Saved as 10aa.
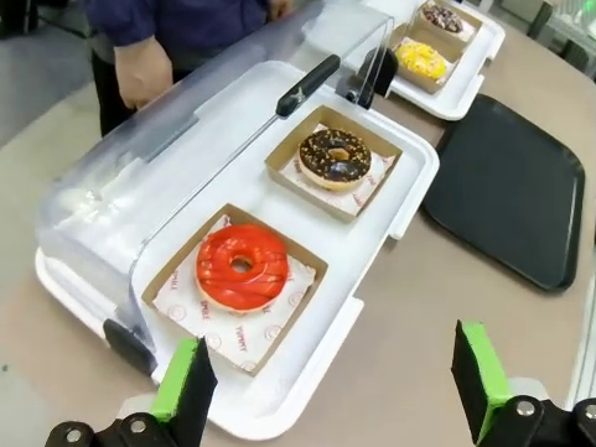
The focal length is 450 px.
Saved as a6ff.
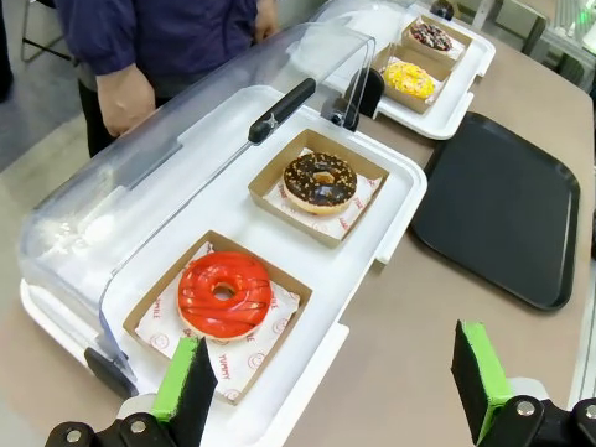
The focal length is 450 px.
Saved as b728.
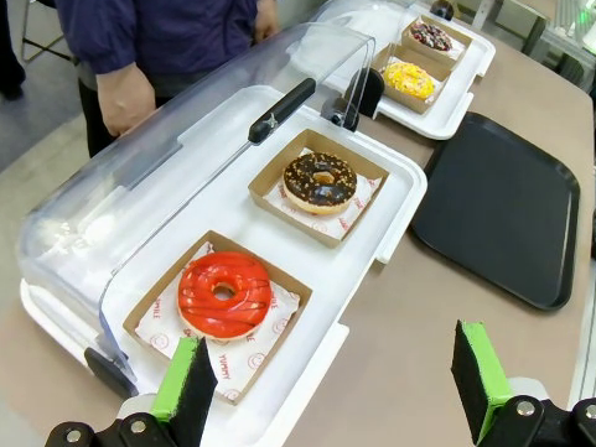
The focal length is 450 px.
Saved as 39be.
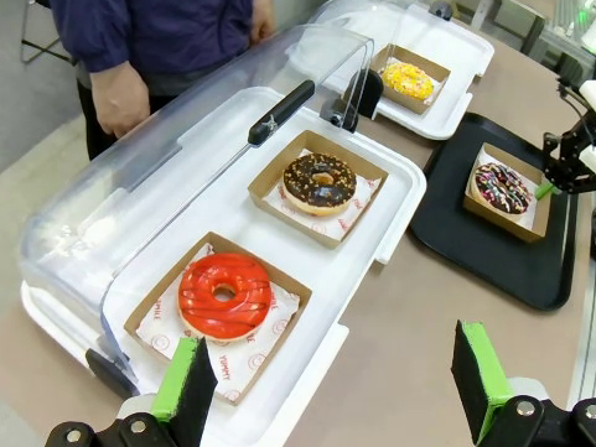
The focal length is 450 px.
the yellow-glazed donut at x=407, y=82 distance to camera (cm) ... 72.1
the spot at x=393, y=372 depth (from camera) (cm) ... 44.8
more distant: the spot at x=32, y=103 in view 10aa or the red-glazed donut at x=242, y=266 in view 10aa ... spot at x=32, y=103 in view 10aa
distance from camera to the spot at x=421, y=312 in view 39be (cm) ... 49.9
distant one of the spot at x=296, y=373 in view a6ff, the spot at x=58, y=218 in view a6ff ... spot at x=296, y=373 in view a6ff
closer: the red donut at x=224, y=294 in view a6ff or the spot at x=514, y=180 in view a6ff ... red donut at x=224, y=294 in view a6ff
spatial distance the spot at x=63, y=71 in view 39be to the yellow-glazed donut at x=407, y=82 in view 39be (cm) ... 190.4
